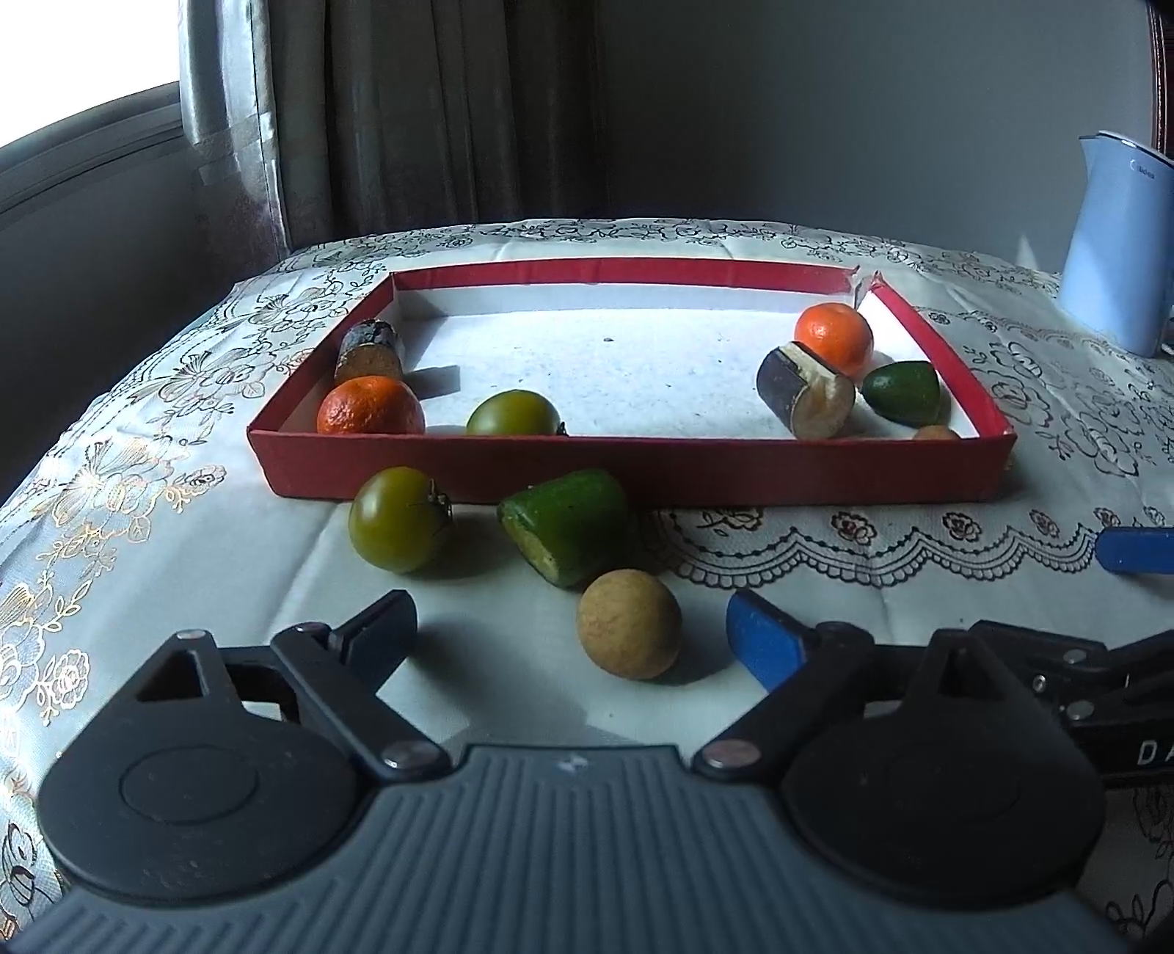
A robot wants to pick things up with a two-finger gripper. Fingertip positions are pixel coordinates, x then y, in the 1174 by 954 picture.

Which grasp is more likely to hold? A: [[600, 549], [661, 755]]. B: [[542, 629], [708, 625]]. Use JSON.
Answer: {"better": "B", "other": "blocked"}

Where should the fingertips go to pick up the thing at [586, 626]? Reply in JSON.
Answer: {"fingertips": [[539, 636], [715, 647]]}

